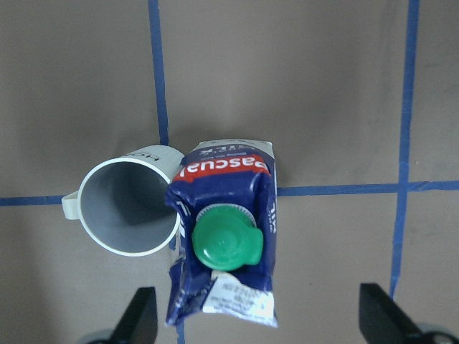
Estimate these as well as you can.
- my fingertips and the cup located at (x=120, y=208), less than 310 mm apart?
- Yes
